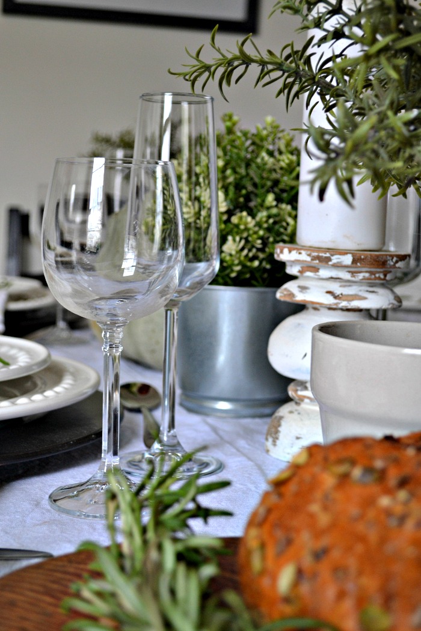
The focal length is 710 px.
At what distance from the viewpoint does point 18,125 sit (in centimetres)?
258

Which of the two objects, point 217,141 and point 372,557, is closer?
point 372,557

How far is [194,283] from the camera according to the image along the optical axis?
1.96 feet

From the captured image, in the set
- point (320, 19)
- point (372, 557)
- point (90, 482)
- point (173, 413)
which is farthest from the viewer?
point (173, 413)

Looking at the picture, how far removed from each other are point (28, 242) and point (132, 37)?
853 mm

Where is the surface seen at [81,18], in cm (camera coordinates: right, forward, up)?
(-46, 252, 105)

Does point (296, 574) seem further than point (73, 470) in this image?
No

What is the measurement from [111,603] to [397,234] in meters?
0.89

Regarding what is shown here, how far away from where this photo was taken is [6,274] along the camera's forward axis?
6.51 feet

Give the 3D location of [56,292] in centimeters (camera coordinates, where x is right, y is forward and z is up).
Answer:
(-10, 47, 2)

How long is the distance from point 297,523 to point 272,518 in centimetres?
1

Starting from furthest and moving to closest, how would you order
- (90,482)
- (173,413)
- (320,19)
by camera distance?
1. (173,413)
2. (90,482)
3. (320,19)

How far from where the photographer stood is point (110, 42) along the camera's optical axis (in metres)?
2.60

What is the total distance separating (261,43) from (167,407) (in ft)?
8.00

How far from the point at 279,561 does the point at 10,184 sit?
101 inches

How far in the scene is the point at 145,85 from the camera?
266 cm

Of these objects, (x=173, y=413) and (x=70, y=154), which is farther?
(x=70, y=154)

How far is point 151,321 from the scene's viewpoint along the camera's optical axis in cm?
84

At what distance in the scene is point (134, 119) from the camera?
2650mm

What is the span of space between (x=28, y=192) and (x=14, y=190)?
0.16ft

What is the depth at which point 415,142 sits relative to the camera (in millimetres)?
322

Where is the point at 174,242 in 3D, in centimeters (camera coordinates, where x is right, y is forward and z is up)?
(-2, 47, 5)

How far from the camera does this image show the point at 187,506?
47 cm
